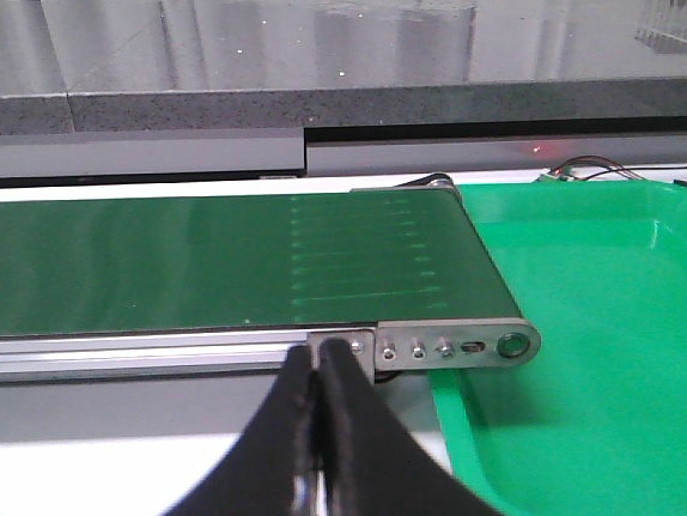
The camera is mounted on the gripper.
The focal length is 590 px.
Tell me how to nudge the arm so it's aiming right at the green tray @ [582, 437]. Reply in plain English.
The sideways and vertical offset from the gripper's axis to the green tray @ [582, 437] is 13.5 cm to the right and 14.0 cm down.
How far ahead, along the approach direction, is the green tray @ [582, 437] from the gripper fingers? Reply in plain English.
The forward offset of the green tray @ [582, 437] from the gripper's fingertips along the gripper's axis is 15.4 cm.
